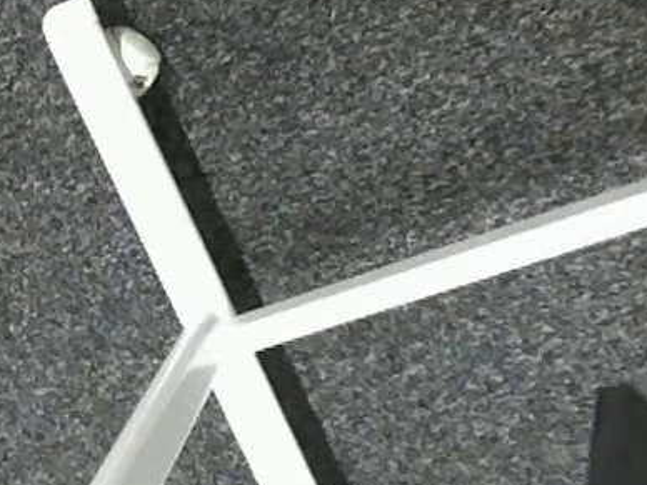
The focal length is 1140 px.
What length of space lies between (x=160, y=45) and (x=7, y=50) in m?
0.180

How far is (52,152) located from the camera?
1294mm

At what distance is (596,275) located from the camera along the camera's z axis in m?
1.273

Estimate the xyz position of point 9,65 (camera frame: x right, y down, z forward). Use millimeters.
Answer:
(-354, -203, 1264)

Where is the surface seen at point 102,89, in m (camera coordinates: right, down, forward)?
(-0.226, -0.159, 1.164)

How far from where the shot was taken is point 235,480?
55.48 inches

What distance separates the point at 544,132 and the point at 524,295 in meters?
0.176

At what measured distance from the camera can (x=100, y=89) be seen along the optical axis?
1165 millimetres

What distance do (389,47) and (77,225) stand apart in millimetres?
405

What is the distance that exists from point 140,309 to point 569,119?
50.6 centimetres

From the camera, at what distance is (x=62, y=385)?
4.580ft

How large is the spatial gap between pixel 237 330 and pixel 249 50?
298 millimetres

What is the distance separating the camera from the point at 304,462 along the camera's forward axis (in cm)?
128.4

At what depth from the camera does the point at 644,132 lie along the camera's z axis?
1.218 meters

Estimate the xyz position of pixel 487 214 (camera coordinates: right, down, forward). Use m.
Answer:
(0.162, -0.029, 1.263)

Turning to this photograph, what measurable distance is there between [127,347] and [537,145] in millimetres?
511

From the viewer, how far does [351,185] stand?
1268 millimetres

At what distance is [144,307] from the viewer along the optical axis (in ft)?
4.413
